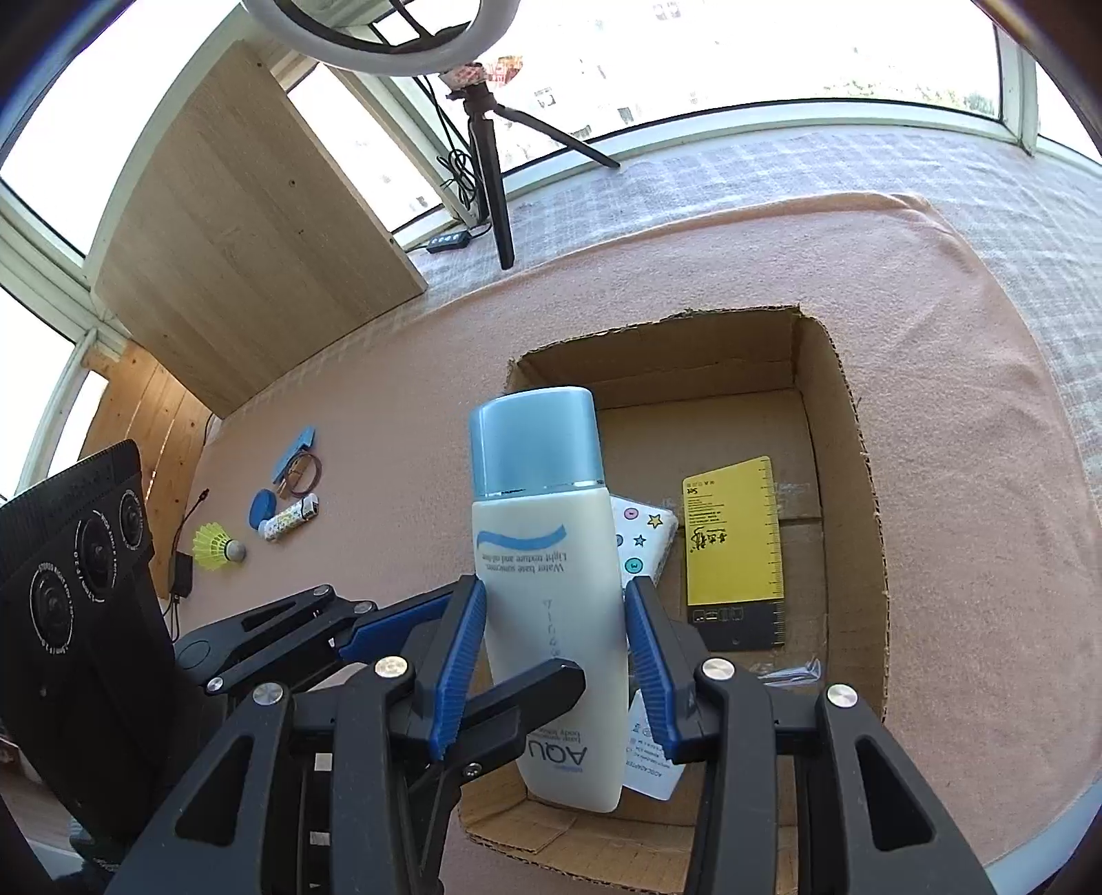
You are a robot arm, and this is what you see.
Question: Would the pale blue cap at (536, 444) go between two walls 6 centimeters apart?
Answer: Yes

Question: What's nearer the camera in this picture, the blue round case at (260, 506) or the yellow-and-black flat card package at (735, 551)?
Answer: yellow-and-black flat card package

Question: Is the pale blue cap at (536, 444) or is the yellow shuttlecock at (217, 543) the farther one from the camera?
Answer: yellow shuttlecock

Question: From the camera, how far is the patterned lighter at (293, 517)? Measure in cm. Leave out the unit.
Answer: 36.9

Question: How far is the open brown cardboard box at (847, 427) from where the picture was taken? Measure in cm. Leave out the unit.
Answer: 15.0

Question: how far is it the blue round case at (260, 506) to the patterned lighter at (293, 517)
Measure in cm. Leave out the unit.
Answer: 9.3

